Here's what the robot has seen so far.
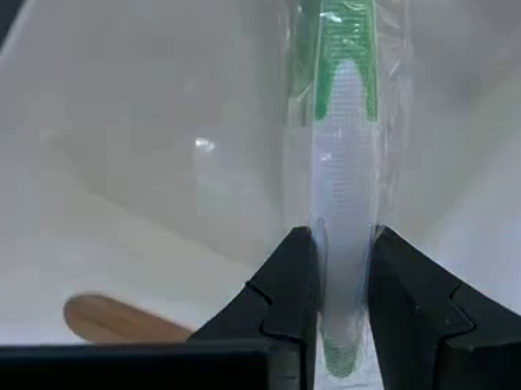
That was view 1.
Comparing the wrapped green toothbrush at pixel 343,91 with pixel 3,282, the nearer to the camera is the wrapped green toothbrush at pixel 343,91.
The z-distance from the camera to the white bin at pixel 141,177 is 16.9 cm.
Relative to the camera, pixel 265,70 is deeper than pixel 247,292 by 8.6 cm.
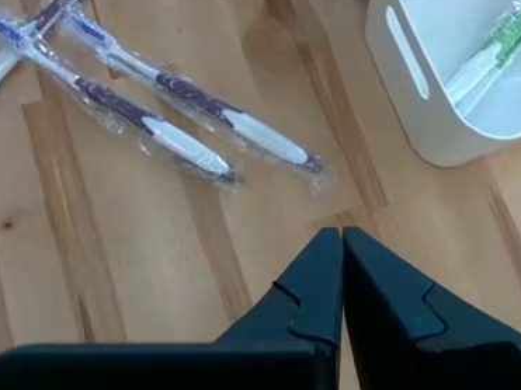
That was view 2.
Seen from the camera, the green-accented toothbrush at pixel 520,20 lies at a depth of 28.2 cm.
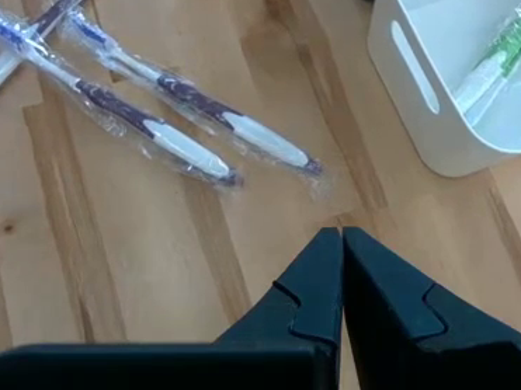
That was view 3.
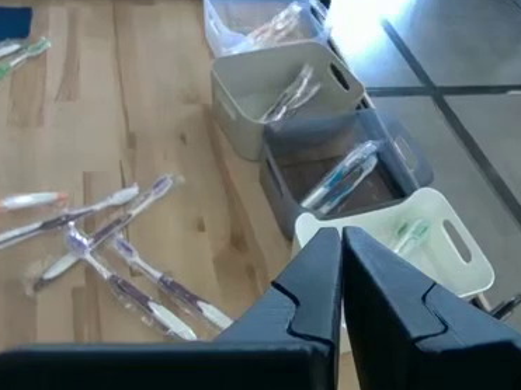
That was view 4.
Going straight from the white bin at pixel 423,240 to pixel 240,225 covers 22.5 cm.
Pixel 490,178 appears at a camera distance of 189.7 cm.
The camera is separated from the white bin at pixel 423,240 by 54.9 cm.
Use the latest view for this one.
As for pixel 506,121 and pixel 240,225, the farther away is pixel 506,121.
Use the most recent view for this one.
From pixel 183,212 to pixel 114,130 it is 16.2 cm.
